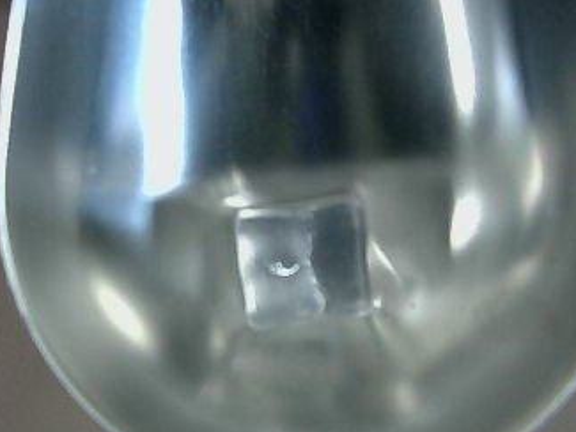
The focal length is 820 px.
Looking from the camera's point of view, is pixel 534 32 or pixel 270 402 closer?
pixel 270 402

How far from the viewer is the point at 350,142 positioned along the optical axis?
0.160 metres

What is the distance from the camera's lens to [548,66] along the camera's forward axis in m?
0.162

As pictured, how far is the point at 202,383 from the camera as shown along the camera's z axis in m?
0.143

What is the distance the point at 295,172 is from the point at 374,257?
2.2 centimetres

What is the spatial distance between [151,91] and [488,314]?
0.251ft

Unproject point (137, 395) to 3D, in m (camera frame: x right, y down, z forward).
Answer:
(-0.026, 0.031, 0.140)

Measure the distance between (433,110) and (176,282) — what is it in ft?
0.196

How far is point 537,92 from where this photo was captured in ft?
0.530

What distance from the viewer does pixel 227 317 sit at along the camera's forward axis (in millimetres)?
150

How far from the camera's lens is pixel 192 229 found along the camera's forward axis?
15.5cm

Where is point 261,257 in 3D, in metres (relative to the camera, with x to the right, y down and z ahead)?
(-0.005, 0.008, 0.153)

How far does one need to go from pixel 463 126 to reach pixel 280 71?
3.7 cm

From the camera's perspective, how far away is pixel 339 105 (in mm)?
161

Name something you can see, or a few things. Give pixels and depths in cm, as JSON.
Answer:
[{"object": "scoop", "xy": [314, 29], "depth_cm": 16.2}]

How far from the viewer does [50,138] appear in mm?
153
